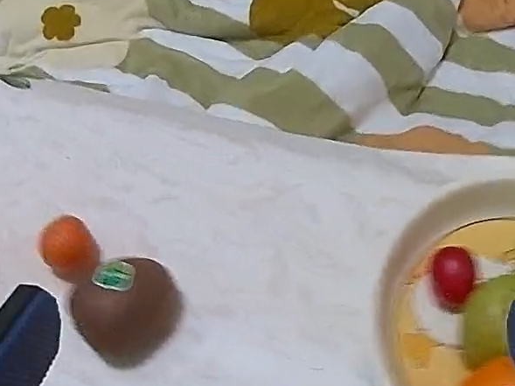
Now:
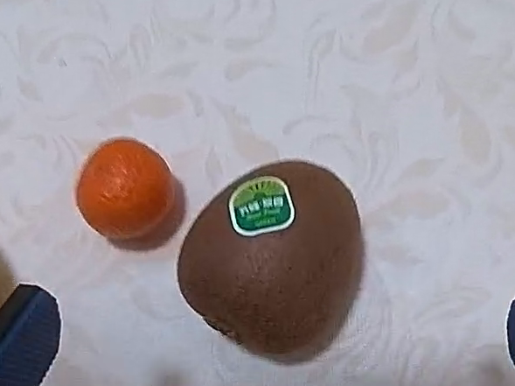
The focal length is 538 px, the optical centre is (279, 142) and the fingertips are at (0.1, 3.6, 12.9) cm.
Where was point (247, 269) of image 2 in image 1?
[94, 302]
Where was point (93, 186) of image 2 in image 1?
[47, 237]
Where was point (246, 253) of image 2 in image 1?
[96, 295]
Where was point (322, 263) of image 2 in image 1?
[132, 315]
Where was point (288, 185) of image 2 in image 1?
[135, 270]
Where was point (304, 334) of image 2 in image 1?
[118, 349]
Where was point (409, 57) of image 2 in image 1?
[263, 220]
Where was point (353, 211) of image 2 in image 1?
[175, 300]
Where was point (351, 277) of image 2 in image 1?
[153, 332]
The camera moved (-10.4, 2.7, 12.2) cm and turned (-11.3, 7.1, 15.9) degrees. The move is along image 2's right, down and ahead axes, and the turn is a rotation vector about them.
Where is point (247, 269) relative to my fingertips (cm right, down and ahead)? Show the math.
Same point in image 1: (94, 302)
Lens distortion: too large to triangulate
Estimated depth ~ 14.8 cm
Right of the camera = (x - centre x) * depth / focal length = (247 - 279) * 14.8 / 538 = -0.9 cm
Down from the camera = (y - centre y) * depth / focal length = (269 - 142) * 14.8 / 538 = 3.5 cm
Offset = (right, down, depth) - fingertips = (-0.9, 3.5, 14.8) - (0.1, 3.6, 12.9) = (-1.0, -0.1, 1.9) cm
Between the fingers? no
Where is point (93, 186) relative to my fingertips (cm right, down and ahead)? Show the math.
Same point in image 1: (47, 237)
Lens distortion: too large to triangulate
Estimated depth ~ 17.7 cm
Right of the camera ~ -6.4 cm
Down from the camera ~ 1.5 cm
Offset = (right, down, depth) - fingertips = (-6.4, 1.5, 17.7) - (0.1, 3.6, 12.9) = (-6.5, -2.1, 4.8) cm
Between the fingers? no
